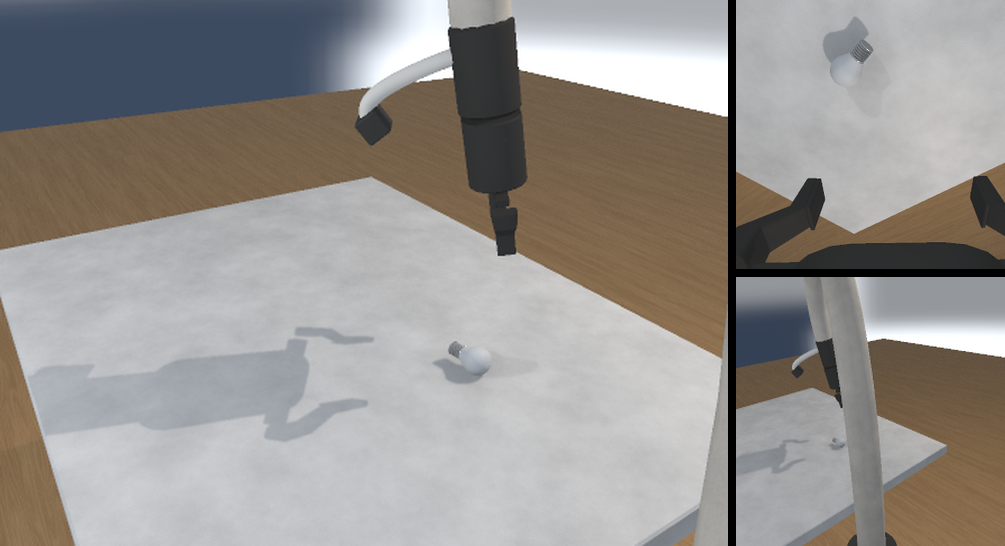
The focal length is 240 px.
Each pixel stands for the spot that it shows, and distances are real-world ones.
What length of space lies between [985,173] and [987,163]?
1.361 metres

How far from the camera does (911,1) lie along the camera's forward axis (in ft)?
0.623

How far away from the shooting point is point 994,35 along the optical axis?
0.201m

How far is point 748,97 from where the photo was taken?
0.843ft

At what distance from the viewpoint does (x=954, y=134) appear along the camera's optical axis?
27.5 cm

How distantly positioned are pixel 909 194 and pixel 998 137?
14.8cm

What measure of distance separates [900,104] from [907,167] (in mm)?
98

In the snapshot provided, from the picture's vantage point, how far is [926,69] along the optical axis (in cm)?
22.6

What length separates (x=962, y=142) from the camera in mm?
282

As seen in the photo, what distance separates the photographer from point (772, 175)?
0.334m

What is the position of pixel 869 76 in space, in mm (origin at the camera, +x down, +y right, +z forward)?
(-56, -1, 234)

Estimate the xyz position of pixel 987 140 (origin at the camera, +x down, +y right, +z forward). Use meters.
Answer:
(0.007, 0.141, 0.278)

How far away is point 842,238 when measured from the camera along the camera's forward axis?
2.088m

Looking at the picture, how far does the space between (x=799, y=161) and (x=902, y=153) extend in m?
0.129

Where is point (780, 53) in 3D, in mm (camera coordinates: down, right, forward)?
(-72, -79, 225)

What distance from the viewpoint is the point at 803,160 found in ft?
1.028
